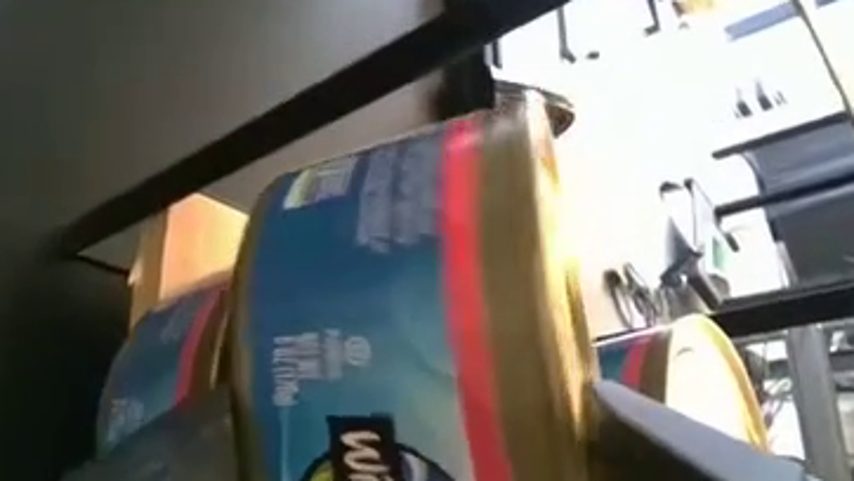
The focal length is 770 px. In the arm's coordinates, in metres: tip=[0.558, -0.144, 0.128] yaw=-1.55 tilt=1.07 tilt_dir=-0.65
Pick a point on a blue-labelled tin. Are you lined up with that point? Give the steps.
Blue-labelled tin: at (404, 399)
Spot straight below the gripper: (425, 413)
Error right in the picture ≈ -0.012 m
Error up in the picture ≈ -0.001 m
Picture right, in the arm's axes = (cos(yaw), sin(yaw)) = (cos(-1.55), sin(-1.55)) = (0.021, -1.000)
Picture up, in the arm's axes = (-sin(yaw), cos(yaw)) = (1.000, 0.021)
Move = error right * picture right + error up * picture up = -0.012 * (0.021, -1.000) + (-0.001) * (1.000, 0.021) = (-0.001, 0.012) m
New position = tip + move = (0.558, -0.144) + (-0.001, 0.012) = (0.557, -0.132) m
Distance to move = sqrt((-0.001)^2 + 0.012^2) = 0.012 m
Lined up (within 0.02 m)? 0.012 < 0.02, so yes
